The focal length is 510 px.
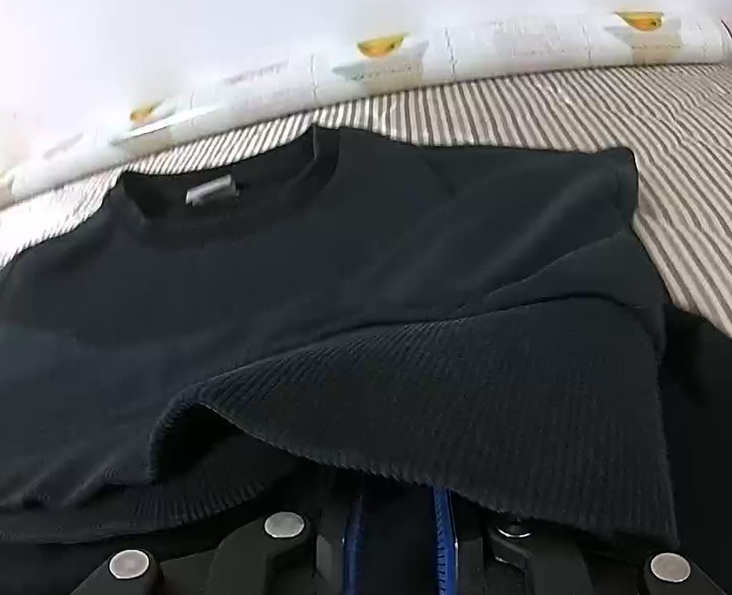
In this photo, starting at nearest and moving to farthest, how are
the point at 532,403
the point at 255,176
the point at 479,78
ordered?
the point at 532,403, the point at 255,176, the point at 479,78

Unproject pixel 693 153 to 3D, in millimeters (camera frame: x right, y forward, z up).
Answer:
(218, 280, 97)

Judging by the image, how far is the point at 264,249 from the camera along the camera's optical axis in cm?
26.7

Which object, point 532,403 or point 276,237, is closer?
point 532,403

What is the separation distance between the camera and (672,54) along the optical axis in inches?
14.26

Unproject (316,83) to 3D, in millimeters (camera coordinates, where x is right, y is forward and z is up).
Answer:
(-45, 414, 186)

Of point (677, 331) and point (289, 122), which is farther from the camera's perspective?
point (289, 122)

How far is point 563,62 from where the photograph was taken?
1.272ft

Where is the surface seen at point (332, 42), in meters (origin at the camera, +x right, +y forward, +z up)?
(-0.033, 0.423, 0.232)

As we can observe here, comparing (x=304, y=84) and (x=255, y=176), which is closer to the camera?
(x=255, y=176)

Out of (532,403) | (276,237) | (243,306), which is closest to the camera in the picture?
(532,403)

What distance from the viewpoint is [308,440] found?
0.087m

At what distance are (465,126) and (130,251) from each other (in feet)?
0.822

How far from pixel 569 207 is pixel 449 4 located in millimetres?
279

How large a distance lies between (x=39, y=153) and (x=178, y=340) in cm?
44.5

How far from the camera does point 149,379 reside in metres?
0.223

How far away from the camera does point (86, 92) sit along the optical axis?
459mm

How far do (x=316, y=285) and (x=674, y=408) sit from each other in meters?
0.164

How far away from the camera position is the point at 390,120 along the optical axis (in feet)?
1.276

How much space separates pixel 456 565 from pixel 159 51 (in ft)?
1.670

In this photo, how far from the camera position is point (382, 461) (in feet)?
0.271

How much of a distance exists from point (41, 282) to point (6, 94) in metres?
0.330

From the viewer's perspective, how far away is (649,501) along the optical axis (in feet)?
0.244
